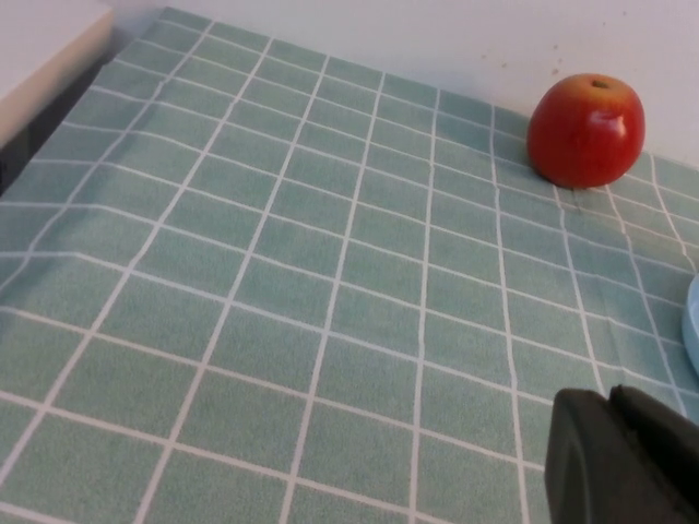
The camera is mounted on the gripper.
Q: Which of these is closer to the viewer: pixel (312, 485) or pixel (199, 226)?
A: pixel (312, 485)
Q: checking depth order, pixel (596, 116) or pixel (61, 467) nearer the camera?
A: pixel (61, 467)
Q: Where along the depth axis is pixel (132, 457), counting from the camera?
A: 9.3 in
Q: Depth check: is pixel (256, 486) in front of pixel (496, 187) from the camera's point of view? Write 1 for yes and 0 for no.
A: 1
Q: Pixel (256, 486) from pixel (596, 116), distance?
A: 13.5 in
Q: How long would a straight line from pixel (61, 467) to pixel (496, 187) be?
A: 13.1 in
